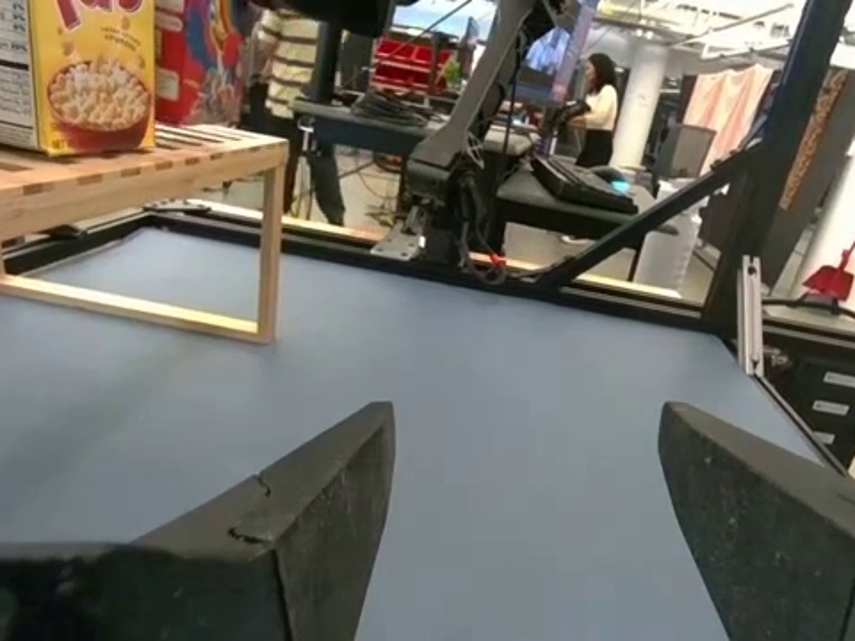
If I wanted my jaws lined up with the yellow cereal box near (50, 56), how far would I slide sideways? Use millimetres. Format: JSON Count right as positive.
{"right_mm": -181}
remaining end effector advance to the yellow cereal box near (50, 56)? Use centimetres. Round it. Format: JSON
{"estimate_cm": 15}
